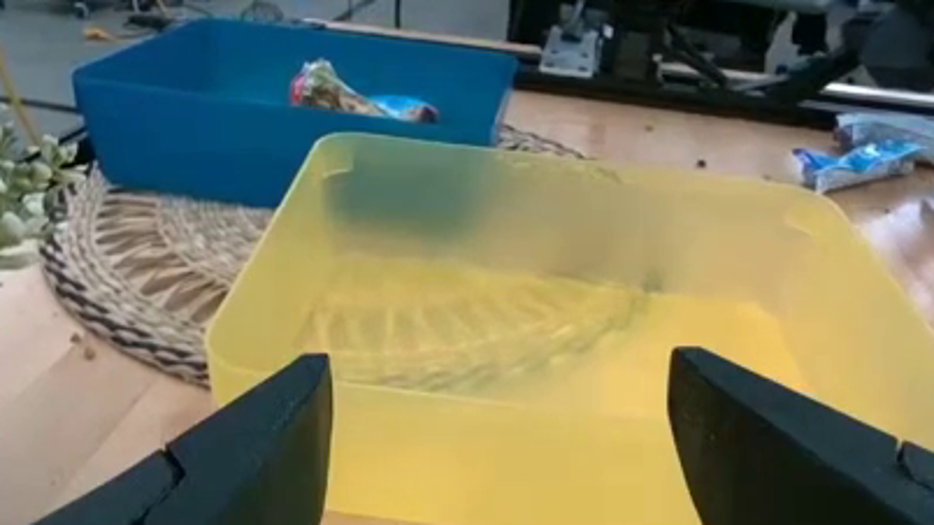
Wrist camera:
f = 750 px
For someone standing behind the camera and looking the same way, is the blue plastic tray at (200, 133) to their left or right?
left

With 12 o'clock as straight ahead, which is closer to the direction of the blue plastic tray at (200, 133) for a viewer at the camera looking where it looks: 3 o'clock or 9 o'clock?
9 o'clock

